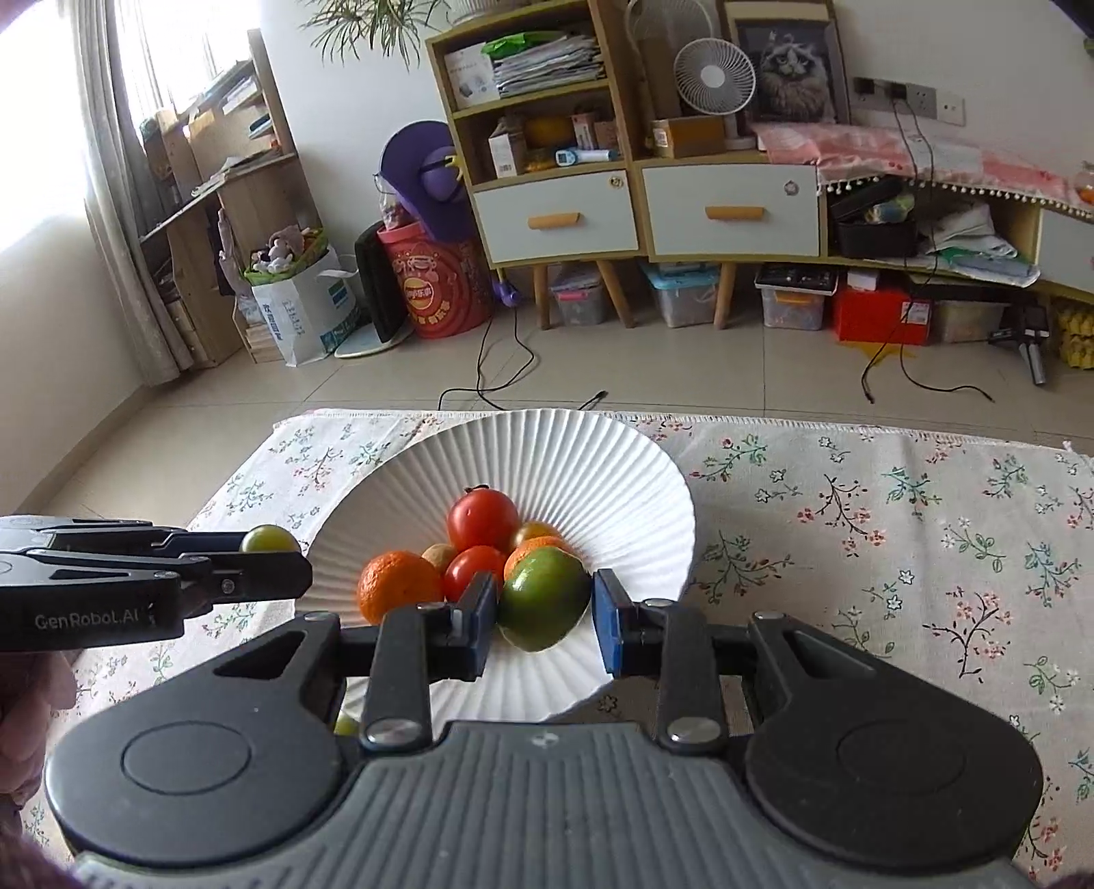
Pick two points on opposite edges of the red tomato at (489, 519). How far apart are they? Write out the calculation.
Physical size ≈ 3.9 cm
Endpoints: (446, 518), (520, 521)
Size in the image = √((520 - 446)² + (521 - 518)²) = 74 px
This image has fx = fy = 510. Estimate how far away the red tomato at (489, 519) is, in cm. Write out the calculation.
Distance from the camera = focal length × physical size / size in the image = 510 × 3.9 / 74 = 26.9 cm
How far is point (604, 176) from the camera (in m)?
0.913
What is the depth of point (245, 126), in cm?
136.5
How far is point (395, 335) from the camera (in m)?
1.402
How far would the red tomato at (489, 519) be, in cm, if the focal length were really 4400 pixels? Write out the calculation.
Distance from the camera = focal length × physical size / size in the image = 4400 × 3.9 / 74 = 231.9 cm
